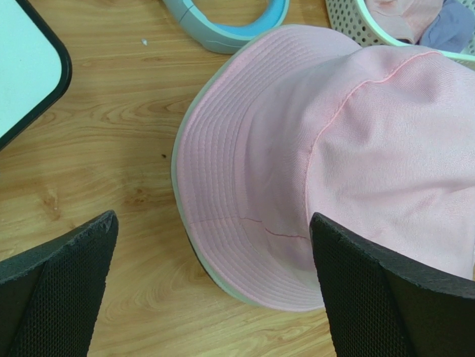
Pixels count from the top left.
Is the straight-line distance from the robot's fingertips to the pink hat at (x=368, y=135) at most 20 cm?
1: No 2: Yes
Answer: 2
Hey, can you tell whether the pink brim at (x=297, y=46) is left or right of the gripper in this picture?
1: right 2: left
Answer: 1
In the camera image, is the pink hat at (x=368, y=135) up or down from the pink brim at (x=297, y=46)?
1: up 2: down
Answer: 2
